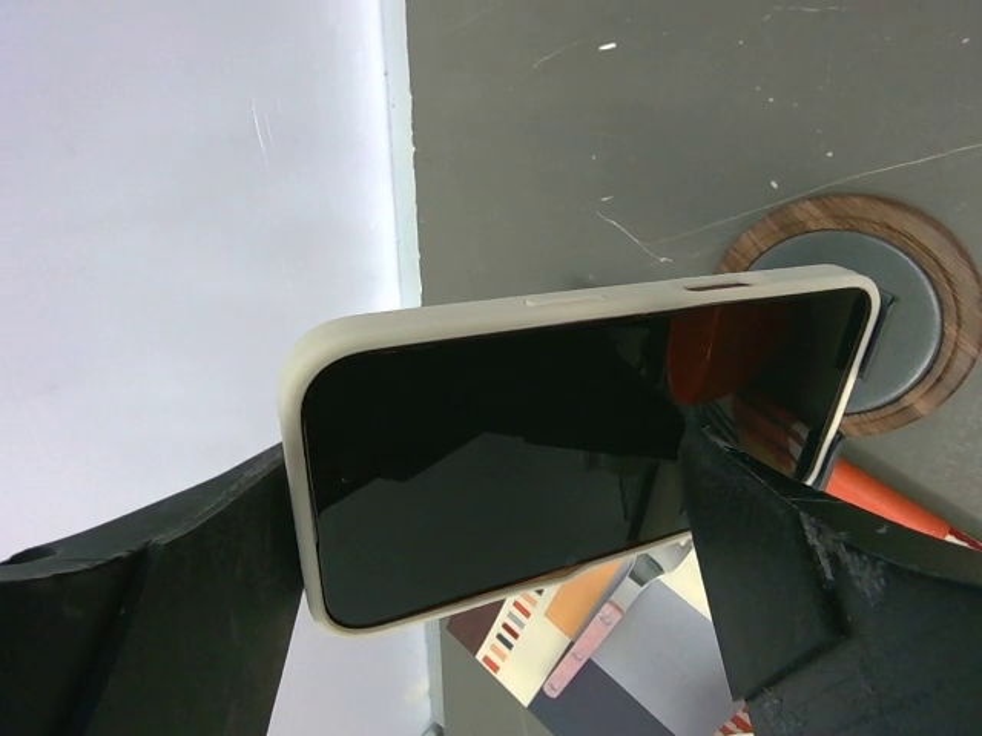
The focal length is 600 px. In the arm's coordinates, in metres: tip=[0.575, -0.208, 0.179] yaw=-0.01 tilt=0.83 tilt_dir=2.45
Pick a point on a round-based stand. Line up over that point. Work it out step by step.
Round-based stand: pixel (925, 348)
Going straight down, the gripper lands at: (502, 446)
Error right in the picture ≈ 0.068 m
Error up in the picture ≈ 0.001 m
Picture right, in the arm's axes = (cos(yaw), sin(yaw)) = (cos(-0.01), sin(-0.01)) = (1.000, -0.010)
Picture up, in the arm's axes = (-sin(yaw), cos(yaw)) = (0.010, 1.000)
Move = error right * picture right + error up * picture up = 0.068 * (1.000, -0.010) + 0.001 * (0.010, 1.000) = (0.068, 0.000) m
Goal = tip + move = (0.575, -0.208) + (0.068, 0.000) = (0.643, -0.208) m
Distance to move = sqrt(0.068^2 + 0.000^2) = 0.068 m
Lined up already (within 0.02 m)? 0.068 >= 0.02, so no
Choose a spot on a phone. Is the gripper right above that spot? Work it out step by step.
Phone: pixel (479, 448)
Going straight down, the gripper lands at: (502, 446)
Error right in the picture ≈ 0.015 m (as if seen from straight overhead; perspective puts the point's pixel left of the landing spot)
Error up in the picture ≈ 0.015 m
Picture right, in the arm's axes = (cos(yaw), sin(yaw)) = (cos(-0.01), sin(-0.01)) = (1.000, -0.010)
Picture up, in the arm's axes = (-sin(yaw), cos(yaw)) = (0.010, 1.000)
Move = error right * picture right + error up * picture up = 0.015 * (1.000, -0.010) + 0.015 * (0.010, 1.000) = (0.015, 0.015) m
Goal = tip + move = (0.575, -0.208) + (0.015, 0.015) = (0.590, -0.193) m
Distance to move = sqrt(0.015^2 + 0.015^2) = 0.021 m
Lined up (within 0.02 m)? 0.021 >= 0.02, so no
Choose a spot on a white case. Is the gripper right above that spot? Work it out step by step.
White case: pixel (349, 336)
Going straight down, the gripper lands at: (502, 446)
Error right in the picture ≈ 0.005 m (as if seen from straight overhead; perspective puts the point's pixel left of the landing spot)
Error up in the picture ≈ 0.042 m
Picture right, in the arm's axes = (cos(yaw), sin(yaw)) = (cos(-0.01), sin(-0.01)) = (1.000, -0.010)
Picture up, in the arm's axes = (-sin(yaw), cos(yaw)) = (0.010, 1.000)
Move = error right * picture right + error up * picture up = 0.005 * (1.000, -0.010) + 0.042 * (0.010, 1.000) = (0.005, 0.042) m
Goal = tip + move = (0.575, -0.208) + (0.005, 0.042) = (0.580, -0.166) m
Distance to move = sqrt(0.005^2 + 0.042^2) = 0.042 m
Lined up (within 0.02 m)? 0.042 >= 0.02, so no
